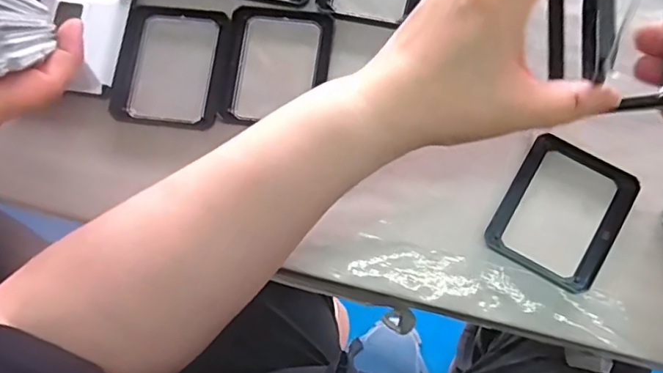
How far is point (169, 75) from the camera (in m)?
0.354
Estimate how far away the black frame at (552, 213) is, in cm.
33.2
